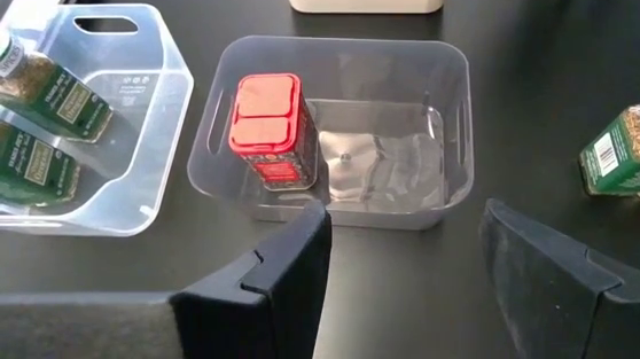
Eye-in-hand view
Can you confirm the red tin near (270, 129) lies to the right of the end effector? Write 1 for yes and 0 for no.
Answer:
0
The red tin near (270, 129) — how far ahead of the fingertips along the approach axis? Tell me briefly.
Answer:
156 mm in the pointing direction.
